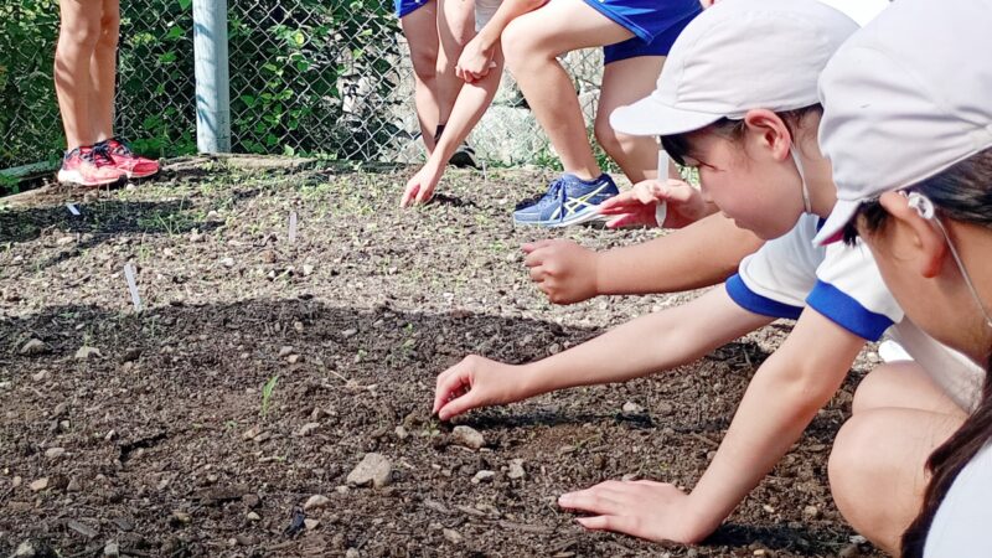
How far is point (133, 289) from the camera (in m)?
3.832
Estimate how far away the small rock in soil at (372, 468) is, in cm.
250.6
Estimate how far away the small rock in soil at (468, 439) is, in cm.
270.3
